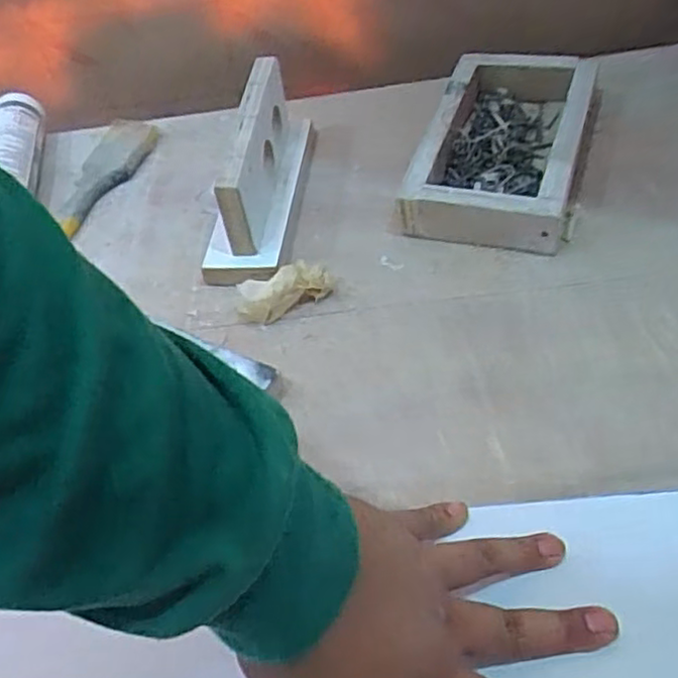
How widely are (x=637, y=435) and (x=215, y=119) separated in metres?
0.48

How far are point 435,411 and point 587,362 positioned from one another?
0.336 ft

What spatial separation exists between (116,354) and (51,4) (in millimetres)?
644

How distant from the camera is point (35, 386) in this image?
19.1cm

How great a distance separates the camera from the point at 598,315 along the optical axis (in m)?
0.48

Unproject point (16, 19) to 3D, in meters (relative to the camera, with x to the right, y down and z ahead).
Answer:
(-0.325, -0.322, 0.720)

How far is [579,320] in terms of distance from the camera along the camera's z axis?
18.76 inches

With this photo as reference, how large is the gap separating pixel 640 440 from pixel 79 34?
0.65 metres

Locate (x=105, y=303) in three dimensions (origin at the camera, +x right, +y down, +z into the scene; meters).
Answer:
(-0.067, -0.010, 0.206)

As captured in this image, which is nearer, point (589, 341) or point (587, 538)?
point (587, 538)

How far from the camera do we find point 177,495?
8.47 inches

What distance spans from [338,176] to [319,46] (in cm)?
20.4

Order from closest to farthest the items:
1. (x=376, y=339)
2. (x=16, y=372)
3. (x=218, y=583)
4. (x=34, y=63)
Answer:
(x=16, y=372) < (x=218, y=583) < (x=376, y=339) < (x=34, y=63)

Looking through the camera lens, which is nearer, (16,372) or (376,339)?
(16,372)

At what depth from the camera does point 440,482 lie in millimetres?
408

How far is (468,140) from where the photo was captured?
1.936 ft

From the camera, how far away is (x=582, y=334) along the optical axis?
18.38 inches

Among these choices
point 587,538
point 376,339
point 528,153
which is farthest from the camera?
point 528,153

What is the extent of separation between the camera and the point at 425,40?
2.416 feet

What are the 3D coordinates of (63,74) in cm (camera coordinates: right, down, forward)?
(-29.1, -27.9, 75.2)

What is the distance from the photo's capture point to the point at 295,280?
19.42 inches

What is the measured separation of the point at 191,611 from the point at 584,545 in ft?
0.73

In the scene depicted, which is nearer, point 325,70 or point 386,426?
point 386,426
